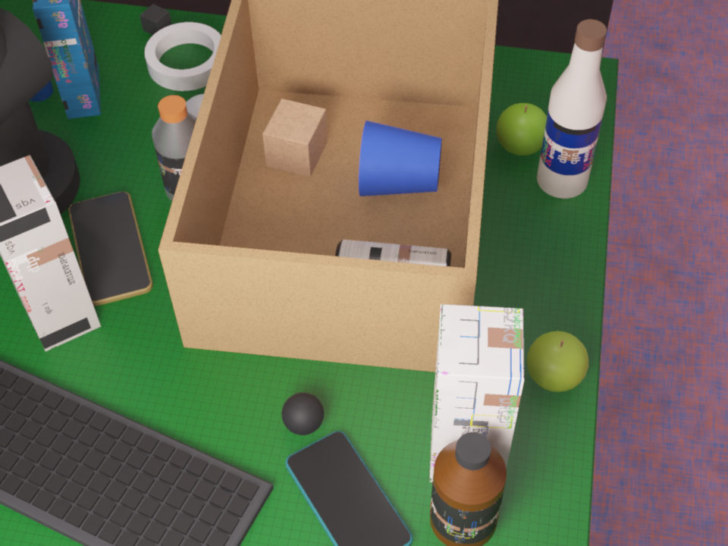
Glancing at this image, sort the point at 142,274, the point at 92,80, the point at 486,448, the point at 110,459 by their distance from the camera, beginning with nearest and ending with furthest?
1. the point at 486,448
2. the point at 110,459
3. the point at 142,274
4. the point at 92,80

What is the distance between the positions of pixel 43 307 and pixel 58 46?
34.2 centimetres

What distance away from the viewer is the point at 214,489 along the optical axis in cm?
107.4

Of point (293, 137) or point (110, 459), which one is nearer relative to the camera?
point (110, 459)

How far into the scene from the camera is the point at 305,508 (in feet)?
3.533

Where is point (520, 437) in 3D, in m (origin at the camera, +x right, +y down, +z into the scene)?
(0.157, 0.166, 1.119)

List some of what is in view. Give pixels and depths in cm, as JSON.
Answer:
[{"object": "box", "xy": [42, 257], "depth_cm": 108.1}]

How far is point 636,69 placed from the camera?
232.9 cm

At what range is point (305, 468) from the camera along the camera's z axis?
1093 mm

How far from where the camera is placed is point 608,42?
2.380 metres

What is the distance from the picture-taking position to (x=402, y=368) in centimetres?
116.9

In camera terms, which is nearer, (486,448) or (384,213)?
(486,448)

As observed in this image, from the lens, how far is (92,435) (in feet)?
3.635

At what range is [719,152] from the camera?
218.7 cm

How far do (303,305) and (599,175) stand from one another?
43.5 centimetres

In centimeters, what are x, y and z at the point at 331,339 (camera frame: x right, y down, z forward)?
(-3.3, 6.8, 114.0)

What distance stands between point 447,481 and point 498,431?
6.8cm

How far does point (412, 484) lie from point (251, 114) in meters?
0.531
